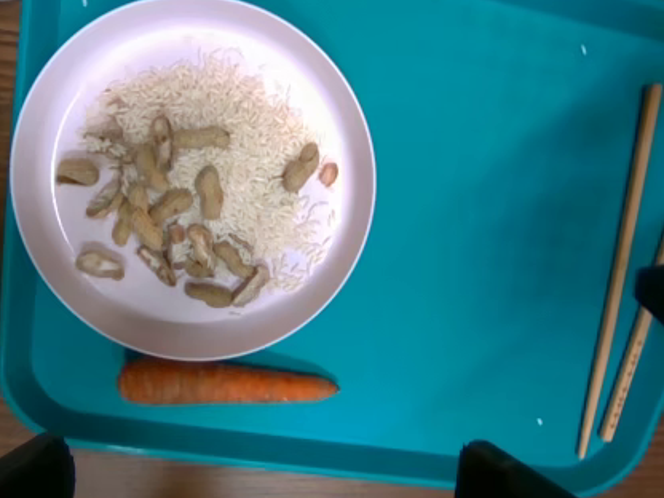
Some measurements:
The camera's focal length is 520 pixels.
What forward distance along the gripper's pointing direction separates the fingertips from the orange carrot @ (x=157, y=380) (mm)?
Roughly 162 millimeters.
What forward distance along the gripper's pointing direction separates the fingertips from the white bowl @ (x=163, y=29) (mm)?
Roughly 213 millimeters.
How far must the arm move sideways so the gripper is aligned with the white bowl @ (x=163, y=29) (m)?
Left by 0.051 meters.
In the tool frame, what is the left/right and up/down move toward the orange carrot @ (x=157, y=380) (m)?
Left by 0.060 meters, down by 0.105 meters.
